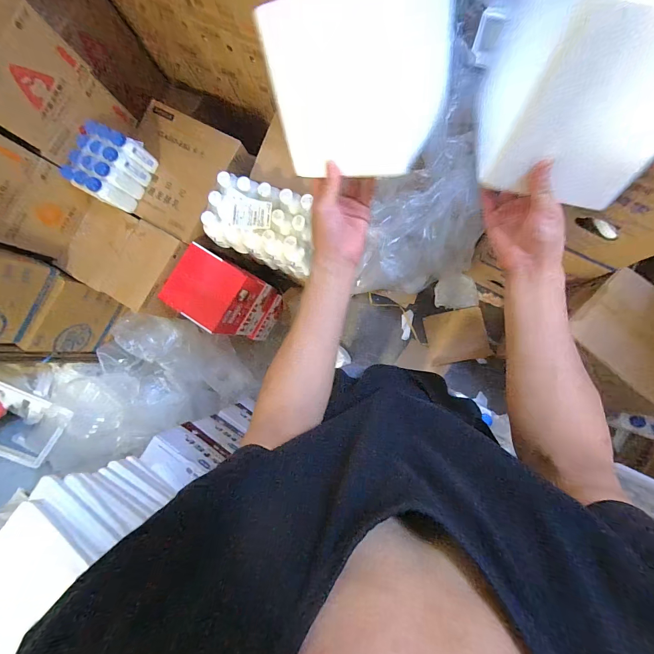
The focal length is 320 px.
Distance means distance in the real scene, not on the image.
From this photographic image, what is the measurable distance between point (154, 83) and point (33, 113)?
531 millimetres

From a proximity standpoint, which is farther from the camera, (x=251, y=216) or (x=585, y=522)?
(x=251, y=216)

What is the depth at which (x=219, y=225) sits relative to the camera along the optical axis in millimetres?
937

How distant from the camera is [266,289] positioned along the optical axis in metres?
1.185

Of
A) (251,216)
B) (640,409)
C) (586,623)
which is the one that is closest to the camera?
(586,623)

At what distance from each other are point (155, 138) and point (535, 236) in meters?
1.177

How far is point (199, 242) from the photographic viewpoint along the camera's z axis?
1043mm

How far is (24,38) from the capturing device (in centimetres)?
72.9

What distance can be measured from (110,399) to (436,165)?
4.967ft

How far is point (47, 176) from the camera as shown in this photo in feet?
2.939

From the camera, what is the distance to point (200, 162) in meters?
1.007

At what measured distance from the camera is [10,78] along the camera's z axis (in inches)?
29.58

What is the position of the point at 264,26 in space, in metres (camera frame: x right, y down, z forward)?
(-0.063, -0.301, 0.317)

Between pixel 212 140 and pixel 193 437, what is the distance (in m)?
0.927

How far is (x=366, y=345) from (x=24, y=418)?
1400 millimetres

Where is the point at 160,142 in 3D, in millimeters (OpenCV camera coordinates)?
(-545, -605, 1039)

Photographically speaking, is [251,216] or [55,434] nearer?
[251,216]

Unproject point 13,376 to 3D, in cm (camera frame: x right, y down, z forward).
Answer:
(-119.2, 18.9, 120.3)

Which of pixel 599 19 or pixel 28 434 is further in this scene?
pixel 28 434

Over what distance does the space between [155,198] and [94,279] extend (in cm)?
32.4

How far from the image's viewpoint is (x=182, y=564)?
21.1 cm

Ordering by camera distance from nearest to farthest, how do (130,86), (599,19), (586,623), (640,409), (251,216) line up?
(586,623), (599,19), (251,216), (640,409), (130,86)

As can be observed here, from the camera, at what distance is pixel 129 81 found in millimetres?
1135
